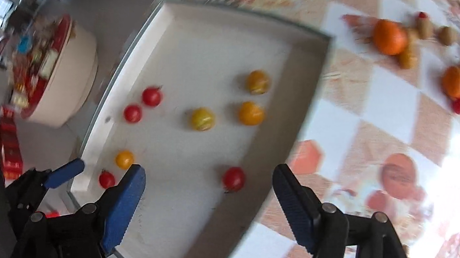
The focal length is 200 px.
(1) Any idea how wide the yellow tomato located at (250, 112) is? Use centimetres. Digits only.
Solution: 2.2
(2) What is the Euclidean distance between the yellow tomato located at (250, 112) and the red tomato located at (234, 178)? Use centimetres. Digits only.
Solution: 5.8
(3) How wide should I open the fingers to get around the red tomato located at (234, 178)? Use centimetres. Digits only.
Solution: 2.0
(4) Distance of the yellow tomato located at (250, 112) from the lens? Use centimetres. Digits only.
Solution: 16.4
